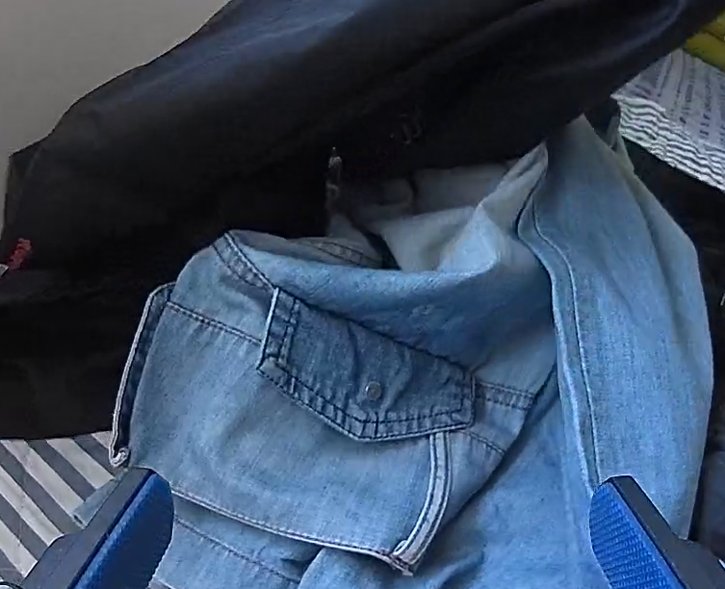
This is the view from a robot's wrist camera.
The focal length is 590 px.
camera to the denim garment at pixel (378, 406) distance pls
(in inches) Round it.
11 inches
